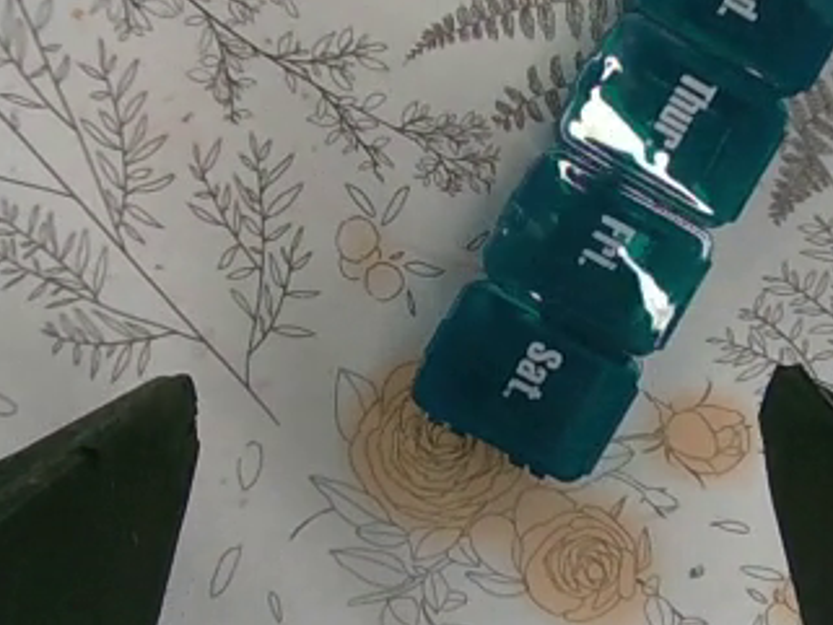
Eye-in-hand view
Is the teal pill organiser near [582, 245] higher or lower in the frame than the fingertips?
higher
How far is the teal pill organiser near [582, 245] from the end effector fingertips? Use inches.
2.1
